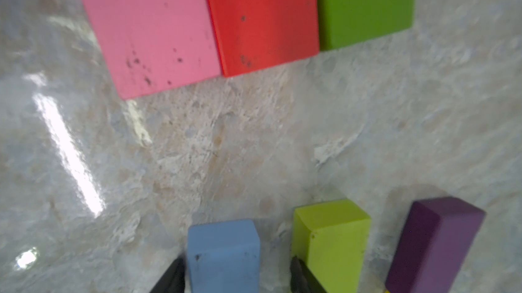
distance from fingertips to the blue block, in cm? 2.0
